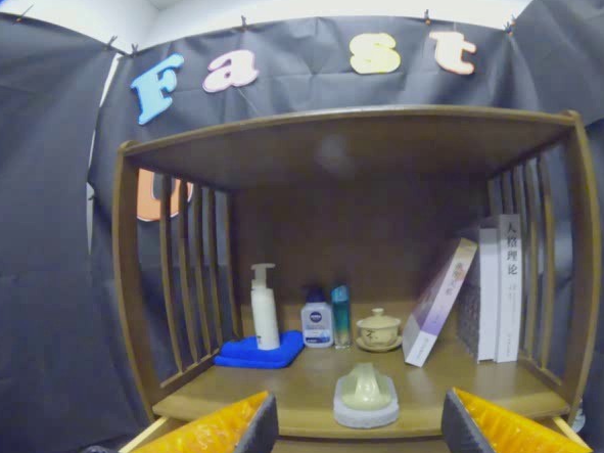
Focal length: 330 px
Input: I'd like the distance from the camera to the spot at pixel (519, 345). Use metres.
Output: 0.391 m.
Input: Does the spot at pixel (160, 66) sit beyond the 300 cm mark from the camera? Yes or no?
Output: No.
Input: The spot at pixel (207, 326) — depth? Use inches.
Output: 21.8 in.
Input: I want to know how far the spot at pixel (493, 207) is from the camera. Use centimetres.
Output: 53.5 cm.
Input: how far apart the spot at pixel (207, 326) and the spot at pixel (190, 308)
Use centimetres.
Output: 5.6 cm.
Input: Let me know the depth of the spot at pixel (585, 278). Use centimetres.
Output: 24.6 cm.
